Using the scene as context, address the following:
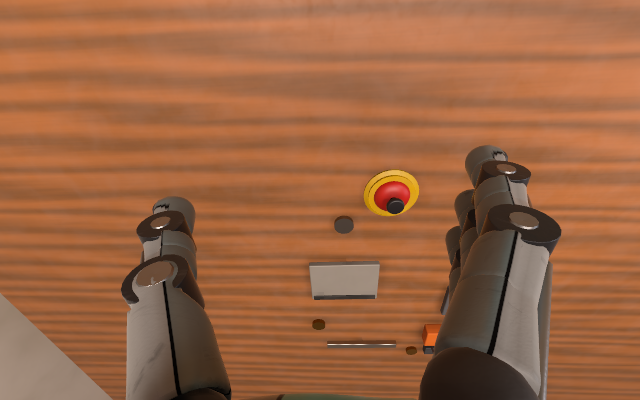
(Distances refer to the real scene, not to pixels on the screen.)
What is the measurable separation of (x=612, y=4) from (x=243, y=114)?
530 millimetres

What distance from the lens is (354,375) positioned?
3.097 ft

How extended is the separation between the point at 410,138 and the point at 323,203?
0.655ft

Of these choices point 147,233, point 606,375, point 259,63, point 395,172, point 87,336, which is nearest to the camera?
point 147,233

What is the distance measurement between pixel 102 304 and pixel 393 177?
819mm

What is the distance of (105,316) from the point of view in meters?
0.781

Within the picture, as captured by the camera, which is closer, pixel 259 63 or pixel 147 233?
pixel 147 233

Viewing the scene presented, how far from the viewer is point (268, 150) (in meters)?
0.494

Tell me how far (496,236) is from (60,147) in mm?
670

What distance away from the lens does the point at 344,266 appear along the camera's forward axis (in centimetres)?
63.3

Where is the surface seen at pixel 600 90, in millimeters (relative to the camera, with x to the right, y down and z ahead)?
(427, -167, 429)

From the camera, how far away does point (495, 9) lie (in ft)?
1.229

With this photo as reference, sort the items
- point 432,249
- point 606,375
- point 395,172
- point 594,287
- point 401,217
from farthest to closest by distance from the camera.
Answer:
point 606,375 > point 594,287 > point 432,249 > point 401,217 > point 395,172

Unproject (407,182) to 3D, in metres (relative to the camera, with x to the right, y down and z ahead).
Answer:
(0.159, -0.032, 0.511)

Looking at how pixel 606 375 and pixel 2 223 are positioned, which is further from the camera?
pixel 606 375

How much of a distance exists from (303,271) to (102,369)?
0.857 metres

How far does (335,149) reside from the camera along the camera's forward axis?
49.1cm

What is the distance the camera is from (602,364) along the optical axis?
87.5 cm

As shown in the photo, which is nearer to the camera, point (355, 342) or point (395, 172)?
point (395, 172)

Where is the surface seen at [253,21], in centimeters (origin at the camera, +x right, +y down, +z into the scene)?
(-9.2, -24.6, 38.7)

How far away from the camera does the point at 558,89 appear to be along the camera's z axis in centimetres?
42.9

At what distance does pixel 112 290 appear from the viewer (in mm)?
717

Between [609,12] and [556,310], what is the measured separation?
0.682m
